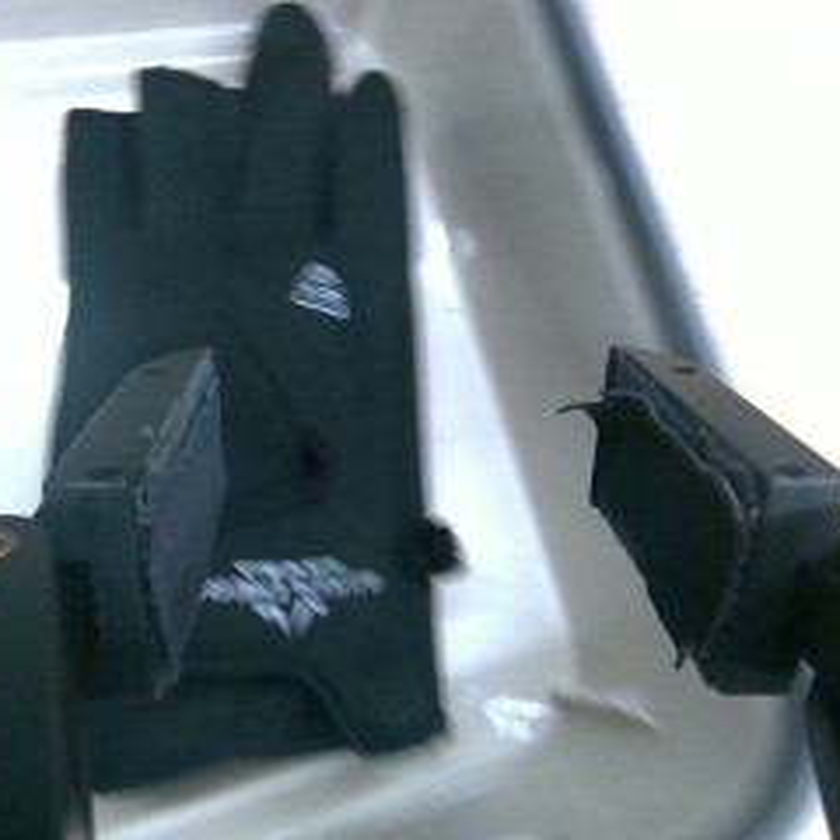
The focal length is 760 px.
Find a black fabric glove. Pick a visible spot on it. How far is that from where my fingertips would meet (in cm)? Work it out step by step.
Where the fingertips would meet: pixel (394, 387), depth ≈ 10.8 cm
Black fabric glove: pixel (232, 187), depth ≈ 23.8 cm
Forward = object depth − fingertip depth = 23.8 − 10.8 = 13.0 cm
Right of the fingertips ≈ -4.5 cm
Down from the fingertips ≈ -6.8 cm
Straight-line distance = √(forward² + right² + down²) = √(13.0² + (-4.5)² + (-6.8)²) = 15.3 cm
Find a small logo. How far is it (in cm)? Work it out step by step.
Position in the image: (285, 586)
Edge pixels: (292, 562), (296, 635)
Apparent span = √((296 − 292)² + (635 − 562)²) = 73 px
Actual span ≈ 2.0 cm
Depth = focal length × actual span / apparent span = 760 × 2.0 / 73 = 20.8 cm
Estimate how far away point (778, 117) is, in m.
0.311
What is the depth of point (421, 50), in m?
0.268
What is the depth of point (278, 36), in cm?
25.8
